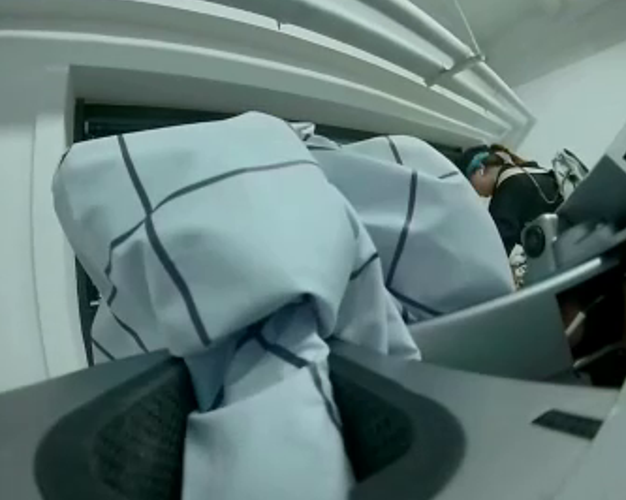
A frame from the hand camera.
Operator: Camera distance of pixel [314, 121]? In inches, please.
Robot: about 63.6 inches
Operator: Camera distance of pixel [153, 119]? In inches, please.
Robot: about 40.4 inches
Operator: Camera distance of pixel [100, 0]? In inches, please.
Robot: about 21.9 inches
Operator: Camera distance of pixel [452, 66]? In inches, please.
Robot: about 60.8 inches
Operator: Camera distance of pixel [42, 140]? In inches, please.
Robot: about 22.3 inches
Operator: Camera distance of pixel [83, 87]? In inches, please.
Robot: about 28.9 inches
